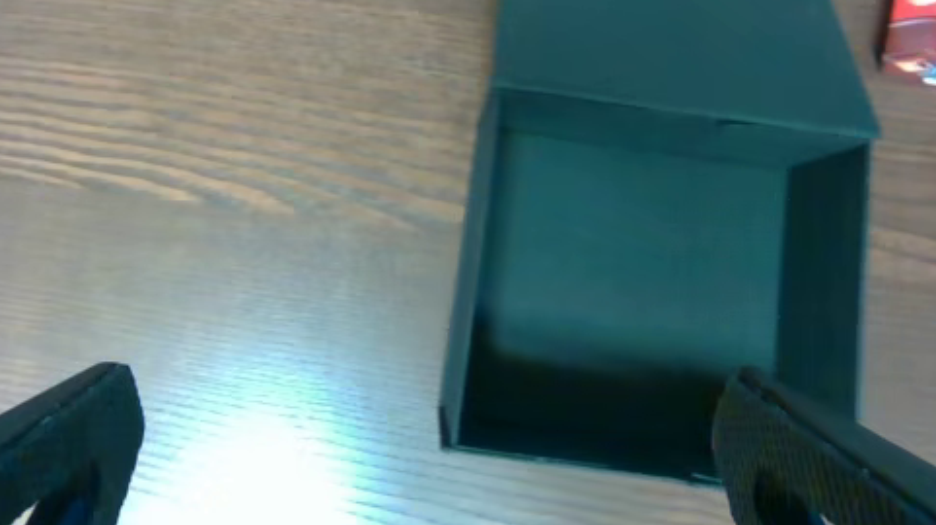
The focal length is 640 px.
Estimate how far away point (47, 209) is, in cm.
39.7
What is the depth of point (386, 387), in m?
0.380
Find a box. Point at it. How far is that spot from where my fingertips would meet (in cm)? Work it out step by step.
Where the fingertips would meet: at (417, 401), depth ≈ 9.5 cm
Box: at (662, 271), depth ≈ 38.8 cm
Forward = object depth − fingertip depth = 38.8 − 9.5 = 29.3 cm
Right of the fingertips ≈ 14.8 cm
Down from the fingertips ≈ 2.4 cm
Distance = √(forward² + right² + down²) = √(29.3² + 14.8² + 2.4²) = 32.9 cm
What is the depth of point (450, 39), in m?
0.411
